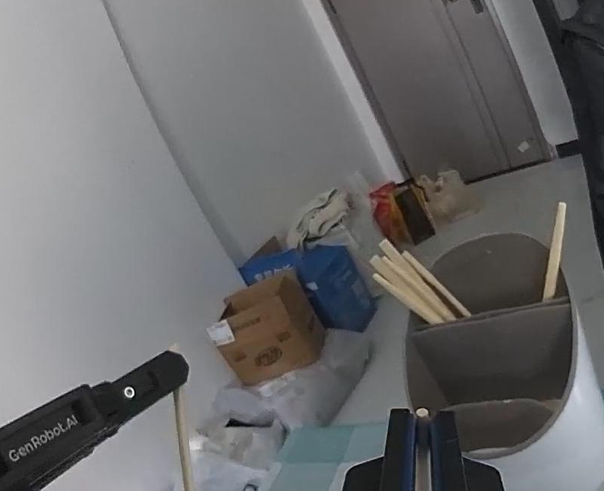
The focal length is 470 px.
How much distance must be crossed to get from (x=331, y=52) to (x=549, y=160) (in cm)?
134.0

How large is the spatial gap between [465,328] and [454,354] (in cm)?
2.0

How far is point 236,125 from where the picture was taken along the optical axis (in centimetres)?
176.5

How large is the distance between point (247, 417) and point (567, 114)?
2.063m

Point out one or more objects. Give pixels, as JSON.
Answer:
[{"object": "divided utensil holder", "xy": [563, 383]}]

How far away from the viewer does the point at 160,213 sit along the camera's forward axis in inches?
53.77

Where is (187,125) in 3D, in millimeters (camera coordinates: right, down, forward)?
(-410, -415, 1565)

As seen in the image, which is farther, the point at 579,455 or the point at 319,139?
the point at 319,139

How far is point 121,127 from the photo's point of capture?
51.76 inches

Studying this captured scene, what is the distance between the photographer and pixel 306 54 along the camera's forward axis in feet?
7.565

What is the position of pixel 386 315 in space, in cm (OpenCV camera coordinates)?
(28.8, 23.8, 156.7)

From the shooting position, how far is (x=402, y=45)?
2.339 meters

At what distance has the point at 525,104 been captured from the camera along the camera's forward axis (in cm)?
216.2

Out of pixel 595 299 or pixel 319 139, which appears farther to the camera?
pixel 319 139

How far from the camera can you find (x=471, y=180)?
2.505 metres

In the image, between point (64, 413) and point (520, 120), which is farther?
point (520, 120)

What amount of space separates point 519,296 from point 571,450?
0.335 ft

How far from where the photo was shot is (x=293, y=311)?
1.248 metres
